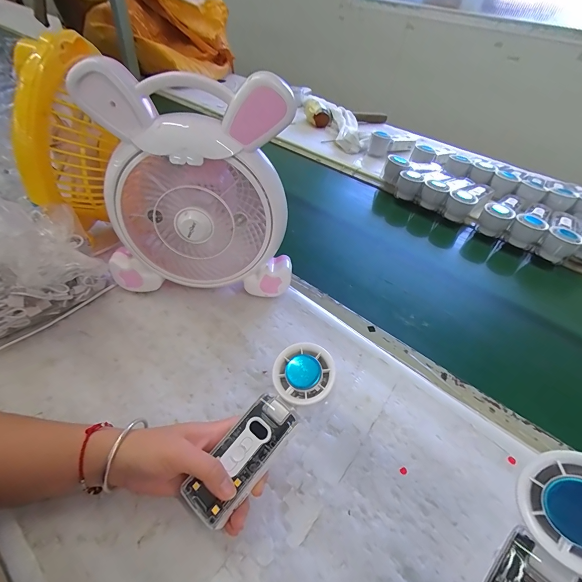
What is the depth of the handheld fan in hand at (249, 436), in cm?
28.6
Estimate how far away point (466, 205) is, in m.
0.695
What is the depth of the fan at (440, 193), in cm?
74.0
